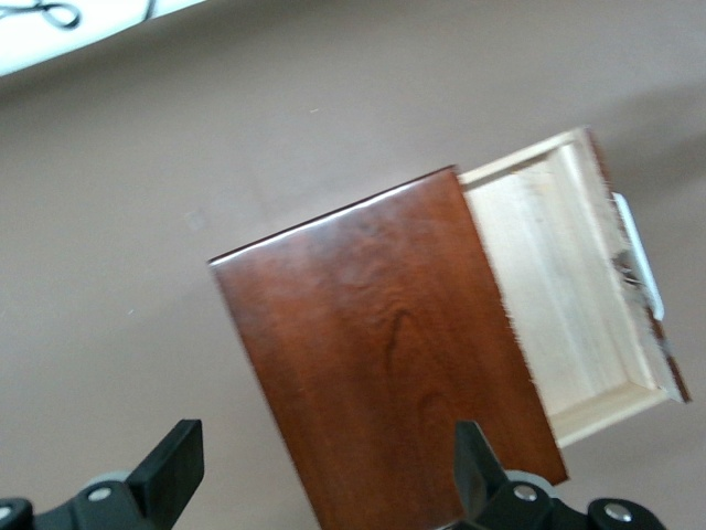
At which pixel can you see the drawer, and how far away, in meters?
(567, 287), 0.516 meters

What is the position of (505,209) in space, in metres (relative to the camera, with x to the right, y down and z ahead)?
(0.176, -0.071, 0.504)

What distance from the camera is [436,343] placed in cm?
42.0

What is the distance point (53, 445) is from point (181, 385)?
0.21 metres

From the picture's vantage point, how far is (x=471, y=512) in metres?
0.12

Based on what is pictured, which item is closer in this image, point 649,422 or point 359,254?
point 359,254

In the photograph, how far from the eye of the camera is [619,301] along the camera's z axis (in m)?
0.49

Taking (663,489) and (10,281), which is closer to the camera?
(10,281)

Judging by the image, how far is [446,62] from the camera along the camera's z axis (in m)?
0.61

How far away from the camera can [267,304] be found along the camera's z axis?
41.4 centimetres

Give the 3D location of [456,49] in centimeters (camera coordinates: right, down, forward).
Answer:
(14.2, -31.5, 60.7)

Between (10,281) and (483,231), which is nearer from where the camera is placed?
(483,231)

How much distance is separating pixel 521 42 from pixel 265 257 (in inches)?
19.41

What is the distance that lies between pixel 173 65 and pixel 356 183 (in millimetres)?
307

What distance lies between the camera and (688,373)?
647mm

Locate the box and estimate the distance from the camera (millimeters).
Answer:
[386, 343], 419 millimeters

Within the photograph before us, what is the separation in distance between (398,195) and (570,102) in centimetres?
38.0

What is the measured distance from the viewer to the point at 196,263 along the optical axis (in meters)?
0.62

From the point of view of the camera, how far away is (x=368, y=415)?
423mm
